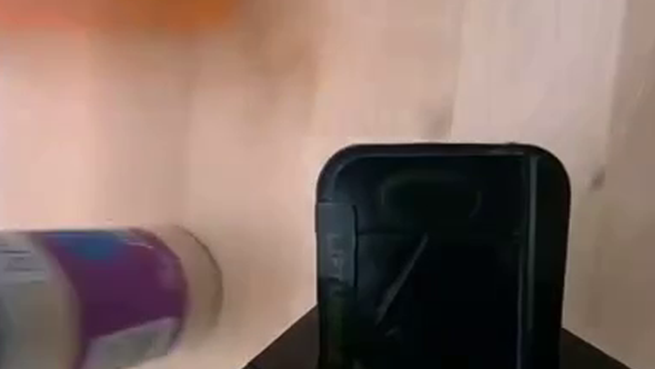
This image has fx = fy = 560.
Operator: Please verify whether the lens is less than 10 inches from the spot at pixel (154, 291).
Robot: Yes.
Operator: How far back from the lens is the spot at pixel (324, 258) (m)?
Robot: Its depth is about 0.07 meters.
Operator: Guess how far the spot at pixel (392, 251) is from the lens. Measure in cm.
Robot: Roughly 7 centimeters.
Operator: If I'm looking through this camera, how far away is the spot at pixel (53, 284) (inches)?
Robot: It's about 5 inches away.
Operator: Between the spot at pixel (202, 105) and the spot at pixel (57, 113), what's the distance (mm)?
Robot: That's roughly 65 millimeters.
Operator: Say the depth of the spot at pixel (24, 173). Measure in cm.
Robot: Its depth is about 23 centimeters.
